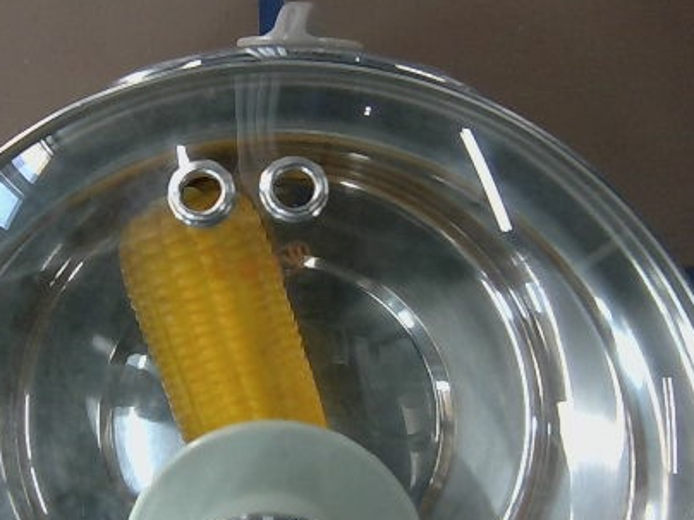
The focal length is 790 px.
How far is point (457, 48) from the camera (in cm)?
32.1
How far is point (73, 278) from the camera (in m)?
0.256
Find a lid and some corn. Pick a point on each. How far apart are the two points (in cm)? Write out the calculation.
Lid: at (507, 340), depth ≈ 27.8 cm
Corn: at (205, 285), depth ≈ 24.2 cm
Difference across the image ≈ 10.6 cm
Depth difference = 27.8 − 24.2 = 3.6 cm
Straight-line distance = √(difference across the image² + depth difference²) = √(10.6² + 3.6²) = 11.2 cm
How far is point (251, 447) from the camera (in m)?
0.174
